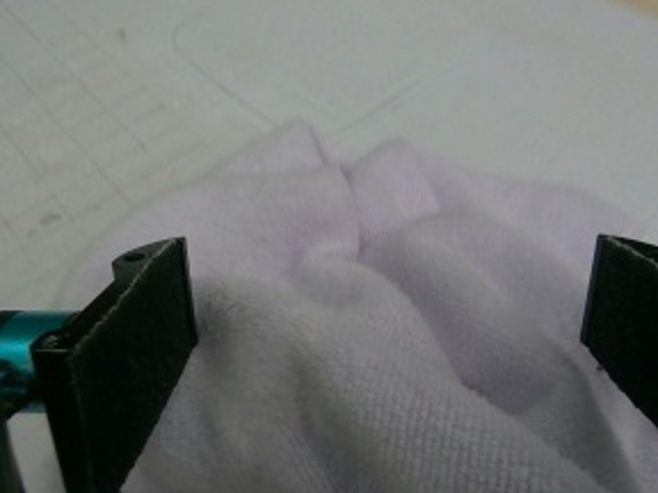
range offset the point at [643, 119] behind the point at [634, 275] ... 16 centimetres
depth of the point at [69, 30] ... 31 centimetres
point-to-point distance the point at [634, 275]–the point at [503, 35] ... 25 centimetres
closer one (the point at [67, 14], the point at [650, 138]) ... the point at [650, 138]
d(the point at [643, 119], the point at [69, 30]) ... 34 centimetres
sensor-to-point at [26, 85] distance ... 28 centimetres
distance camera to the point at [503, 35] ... 29 centimetres
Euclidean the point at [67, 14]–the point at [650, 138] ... 35 centimetres
